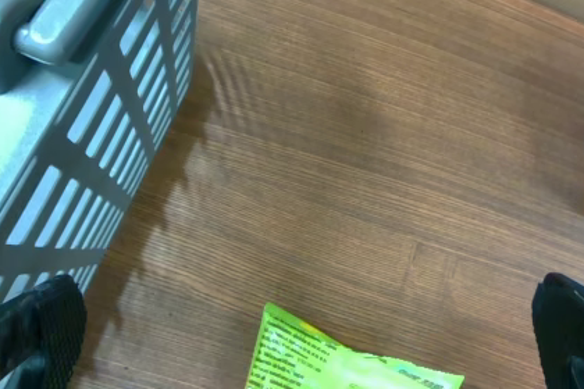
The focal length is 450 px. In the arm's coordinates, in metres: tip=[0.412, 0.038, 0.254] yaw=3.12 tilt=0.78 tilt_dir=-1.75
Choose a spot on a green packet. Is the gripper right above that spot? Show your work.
Green packet: pixel (299, 360)
Going straight down, the gripper lands at: (253, 289)
Error right in the picture: about 0.033 m
Error up in the picture: about -0.046 m
Picture right, in the arm's axes = (cos(yaw), sin(yaw)) = (cos(3.12), sin(3.12)) = (-1.000, 0.022)
Picture up, in the arm's axes = (-sin(yaw), cos(yaw)) = (-0.022, -1.000)
Move = error right * picture right + error up * picture up = 0.033 * (-1.000, 0.022) + (-0.046) * (-0.022, -1.000) = (-0.032, 0.047) m
Goal = tip + move = (0.412, 0.038) + (-0.032, 0.047) = (0.380, 0.085) m
Length of the move = sqrt((-0.032)^2 + 0.047^2) = 0.057 m
Lined up (within 0.02 m)? 0.057 >= 0.02, so no
